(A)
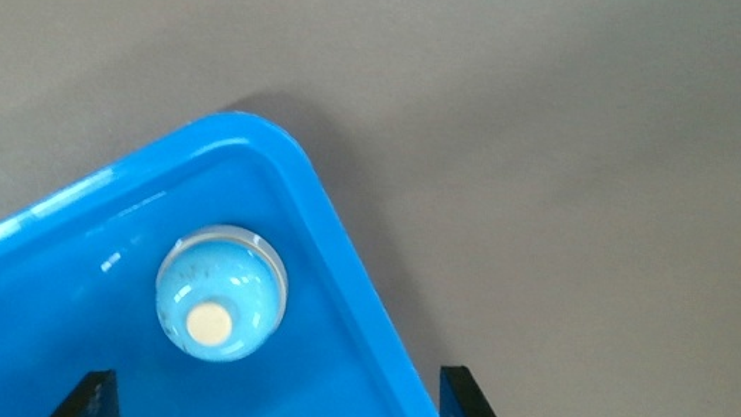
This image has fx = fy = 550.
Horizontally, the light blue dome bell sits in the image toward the left.
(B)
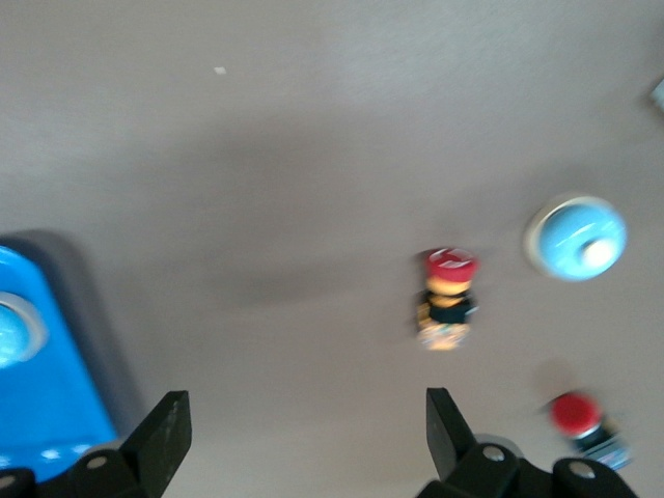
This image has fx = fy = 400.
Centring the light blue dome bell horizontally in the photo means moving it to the left.
